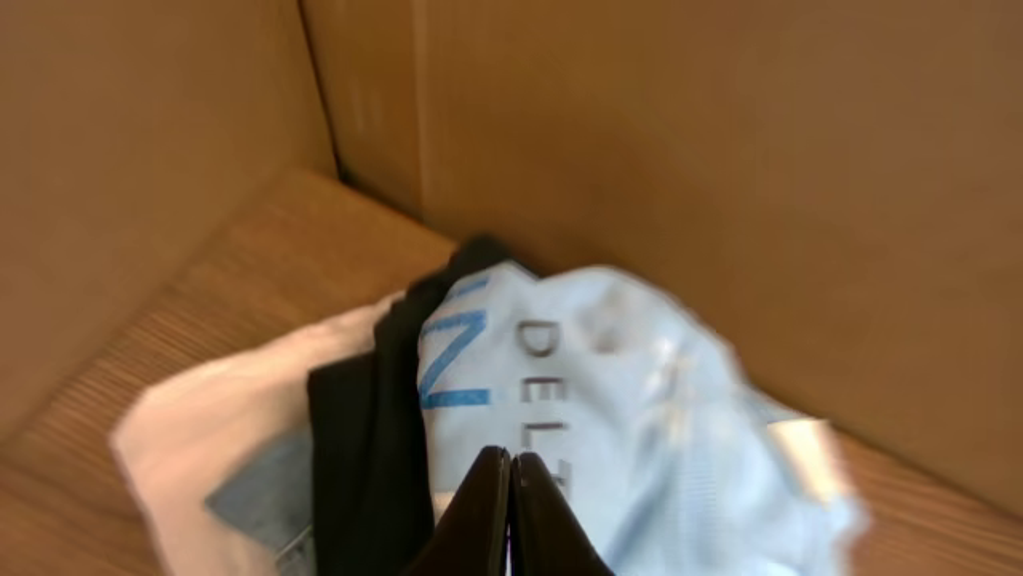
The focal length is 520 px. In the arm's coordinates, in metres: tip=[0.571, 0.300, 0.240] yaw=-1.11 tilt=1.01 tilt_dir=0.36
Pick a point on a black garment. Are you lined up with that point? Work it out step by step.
Black garment: pixel (371, 472)
Going straight down, the gripper lands at: (442, 560)
Gap right in the image ≈ -0.037 m
Gap up in the image ≈ 0.026 m
Image right, in the arm's axes = (cos(yaw), sin(yaw)) = (cos(-1.11), sin(-1.11)) = (0.445, -0.896)
Image up, in the arm's axes = (-sin(yaw), cos(yaw)) = (0.896, 0.445)
Move = gap right · image right + gap up · image up = -0.037 · (0.445, -0.896) + 0.026 · (0.896, 0.445) = (0.007, 0.045) m
Target = tip + move = (0.571, 0.300) + (0.007, 0.045) = (0.578, 0.345) m
Distance to move = √(0.007² + 0.045²) = 0.046 m
Lined up (within 0.02 m)? 0.046 ≥ 0.02, so no
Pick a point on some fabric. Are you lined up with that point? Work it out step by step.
Fabric: pixel (577, 373)
Going straight down, the gripper lands at: (442, 560)
Gap right in the image ≈ 0.038 m
Gap up in the image ≈ 0.054 m
Image right, in the arm's axes = (cos(yaw), sin(yaw)) = (cos(-1.11), sin(-1.11)) = (0.445, -0.896)
Image up, in the arm's axes = (-sin(yaw), cos(yaw)) = (0.896, 0.445)
Move = gap right · image right + gap up · image up = 0.038 · (0.445, -0.896) + 0.054 · (0.896, 0.445) = (0.065, -0.010) m
Target = tip + move = (0.571, 0.300) + (0.065, -0.010) = (0.636, 0.290) m
Distance to move = √(0.065² + (-0.010)²) = 0.066 m
Lined up (within 0.02 m)? 0.066 ≥ 0.02, so no
